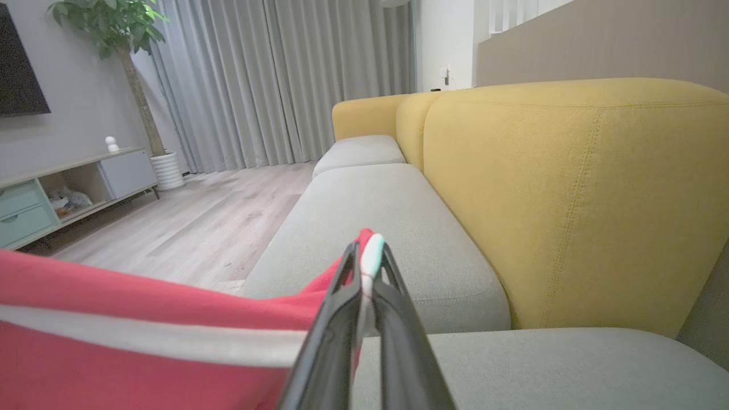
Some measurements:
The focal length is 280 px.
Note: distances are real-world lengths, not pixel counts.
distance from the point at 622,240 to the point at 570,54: 66.8 centimetres.
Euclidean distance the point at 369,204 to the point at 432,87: 199.9 centimetres.
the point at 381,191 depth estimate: 104.3 centimetres.
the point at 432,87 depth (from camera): 243.9 centimetres.
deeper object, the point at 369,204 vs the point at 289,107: The point at 289,107.
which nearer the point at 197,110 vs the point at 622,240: The point at 622,240.
